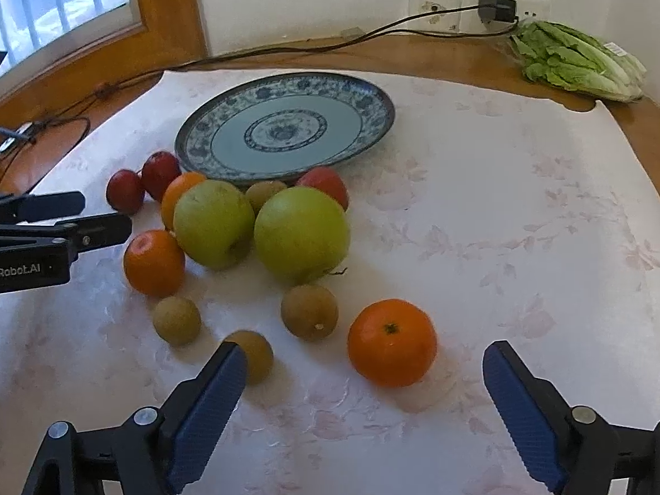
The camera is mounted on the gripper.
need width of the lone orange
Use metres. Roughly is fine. 0.04
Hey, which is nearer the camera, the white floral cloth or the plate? white floral cloth
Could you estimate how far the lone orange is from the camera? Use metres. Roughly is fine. 0.12
